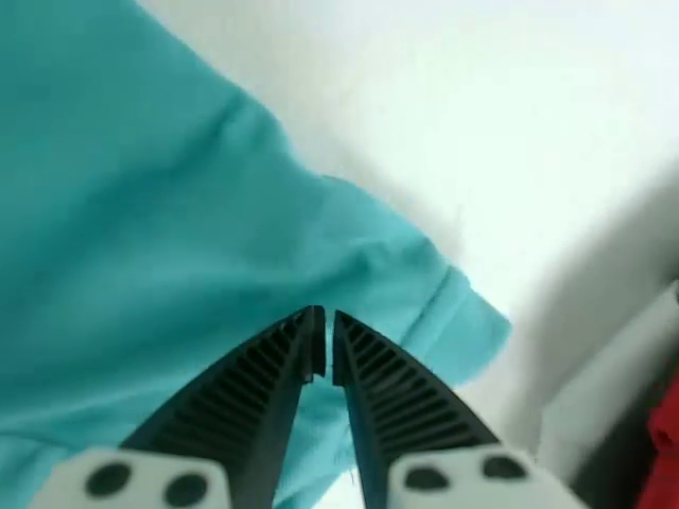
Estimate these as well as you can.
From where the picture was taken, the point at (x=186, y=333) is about 6 inches away.
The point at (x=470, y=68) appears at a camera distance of 6 inches.
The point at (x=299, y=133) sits 6 inches from the camera.
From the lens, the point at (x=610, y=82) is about 7 inches away.
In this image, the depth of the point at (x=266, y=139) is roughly 6 inches.
